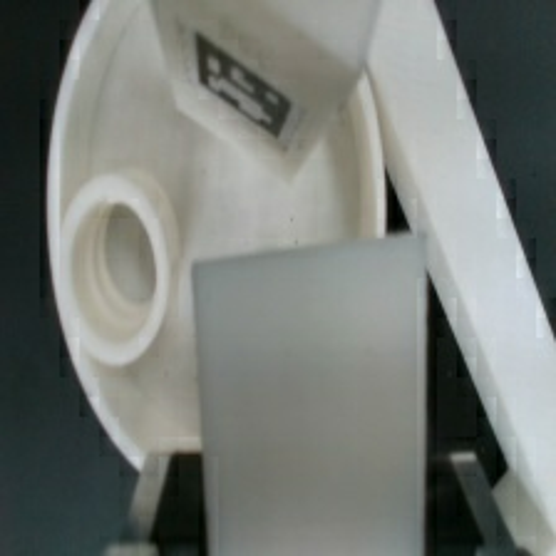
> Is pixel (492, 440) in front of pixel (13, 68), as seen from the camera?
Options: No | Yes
No
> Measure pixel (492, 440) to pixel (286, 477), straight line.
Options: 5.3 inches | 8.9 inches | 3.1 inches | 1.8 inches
5.3 inches
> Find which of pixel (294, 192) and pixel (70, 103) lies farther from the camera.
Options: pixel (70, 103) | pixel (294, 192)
pixel (294, 192)
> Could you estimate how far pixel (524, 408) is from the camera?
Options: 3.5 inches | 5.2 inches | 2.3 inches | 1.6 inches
5.2 inches
